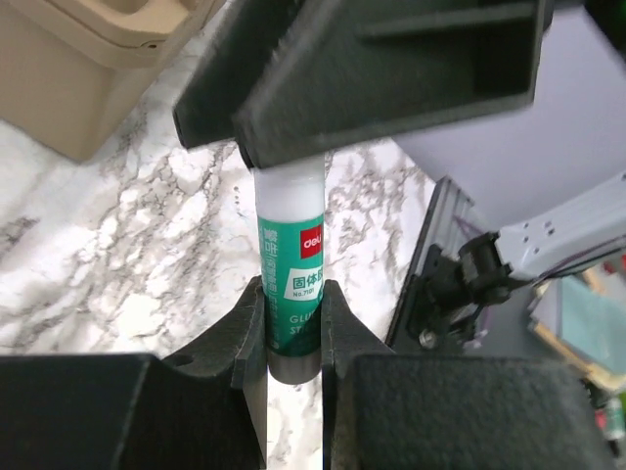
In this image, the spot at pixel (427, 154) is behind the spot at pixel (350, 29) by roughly 71.2 centimeters.
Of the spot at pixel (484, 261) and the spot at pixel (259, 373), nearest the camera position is the spot at pixel (259, 373).
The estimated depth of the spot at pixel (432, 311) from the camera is 57.6 centimeters.
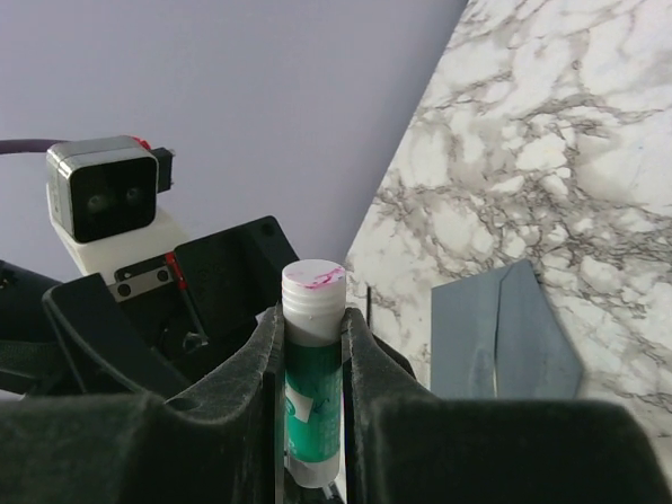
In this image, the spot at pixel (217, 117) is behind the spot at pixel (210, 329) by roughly 39.8 centimeters.
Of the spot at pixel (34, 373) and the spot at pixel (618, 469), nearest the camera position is the spot at pixel (618, 469).
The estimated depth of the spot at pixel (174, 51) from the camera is 57.2 centimeters.
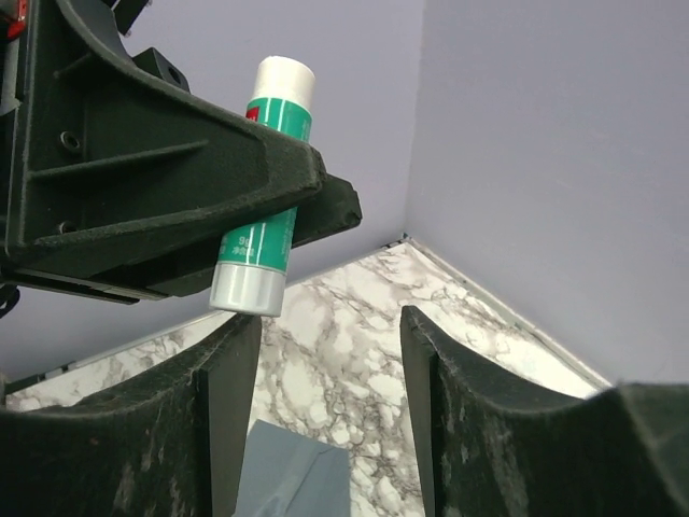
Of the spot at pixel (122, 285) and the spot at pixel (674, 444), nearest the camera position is the spot at pixel (674, 444).
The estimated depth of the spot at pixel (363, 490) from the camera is 48.4 centimeters.
